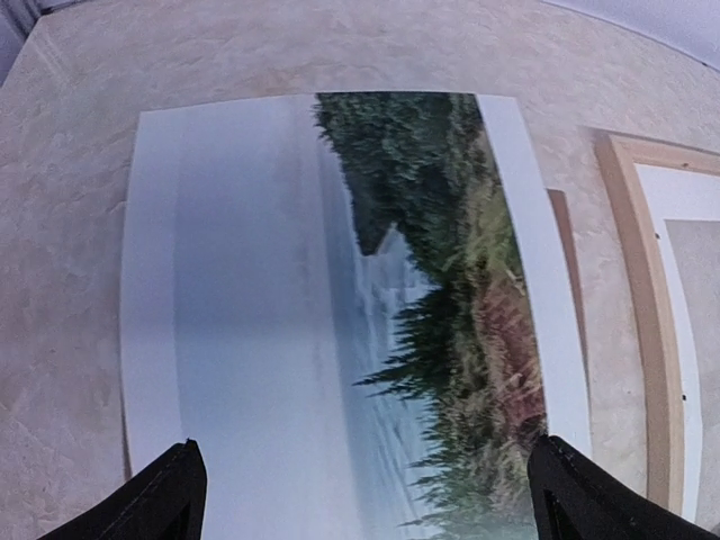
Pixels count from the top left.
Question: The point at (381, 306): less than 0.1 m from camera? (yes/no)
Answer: No

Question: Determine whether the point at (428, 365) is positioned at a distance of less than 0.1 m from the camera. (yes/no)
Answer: No

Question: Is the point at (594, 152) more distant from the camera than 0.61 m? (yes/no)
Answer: No

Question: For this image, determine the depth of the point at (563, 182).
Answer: About 0.275 m

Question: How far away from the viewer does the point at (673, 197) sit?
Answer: About 0.289 m

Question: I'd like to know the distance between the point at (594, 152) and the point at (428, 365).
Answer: About 0.231 m

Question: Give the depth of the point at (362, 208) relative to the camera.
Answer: About 0.251 m

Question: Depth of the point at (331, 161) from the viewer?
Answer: About 0.258 m

